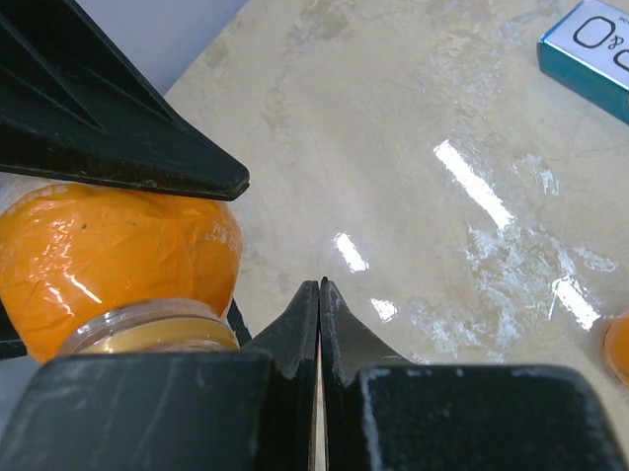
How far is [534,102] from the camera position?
35.3 centimetres

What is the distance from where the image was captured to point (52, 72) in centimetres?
9.8

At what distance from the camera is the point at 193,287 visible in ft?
0.33

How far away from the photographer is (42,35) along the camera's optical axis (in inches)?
4.41

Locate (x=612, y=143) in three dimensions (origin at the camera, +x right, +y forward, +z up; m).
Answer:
(0.249, 0.316, 0.077)

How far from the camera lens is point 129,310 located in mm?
84

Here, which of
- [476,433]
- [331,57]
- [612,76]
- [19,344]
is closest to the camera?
[476,433]

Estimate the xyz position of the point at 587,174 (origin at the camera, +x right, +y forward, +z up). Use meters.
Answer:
(0.230, 0.321, 0.052)

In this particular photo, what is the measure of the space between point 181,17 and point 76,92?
0.59 meters

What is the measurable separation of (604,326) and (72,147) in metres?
0.36

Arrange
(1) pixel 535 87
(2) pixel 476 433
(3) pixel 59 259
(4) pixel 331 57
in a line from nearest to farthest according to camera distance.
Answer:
(2) pixel 476 433
(3) pixel 59 259
(1) pixel 535 87
(4) pixel 331 57

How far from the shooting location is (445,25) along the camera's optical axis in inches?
16.28

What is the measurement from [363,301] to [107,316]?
33.4cm

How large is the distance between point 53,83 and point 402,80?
39.0 cm

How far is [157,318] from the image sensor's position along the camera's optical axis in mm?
85

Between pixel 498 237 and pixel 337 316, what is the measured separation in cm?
29.1

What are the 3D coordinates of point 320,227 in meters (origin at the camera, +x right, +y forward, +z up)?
(0.007, 0.442, 0.009)

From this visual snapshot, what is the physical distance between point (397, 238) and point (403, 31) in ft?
0.79

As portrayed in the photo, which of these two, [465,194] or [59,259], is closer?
[59,259]

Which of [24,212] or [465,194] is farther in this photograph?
[465,194]

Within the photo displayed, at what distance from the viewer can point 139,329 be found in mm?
81

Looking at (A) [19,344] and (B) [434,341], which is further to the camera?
(B) [434,341]

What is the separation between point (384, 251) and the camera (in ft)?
1.31
